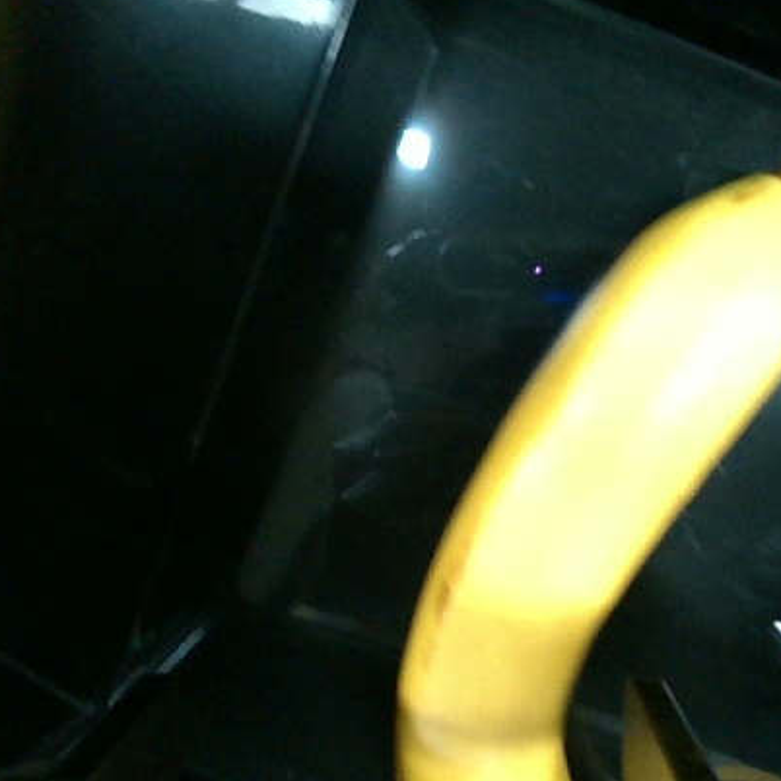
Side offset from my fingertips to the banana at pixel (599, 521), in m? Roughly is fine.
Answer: 0.04 meters right
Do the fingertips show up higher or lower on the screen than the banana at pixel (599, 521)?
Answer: lower
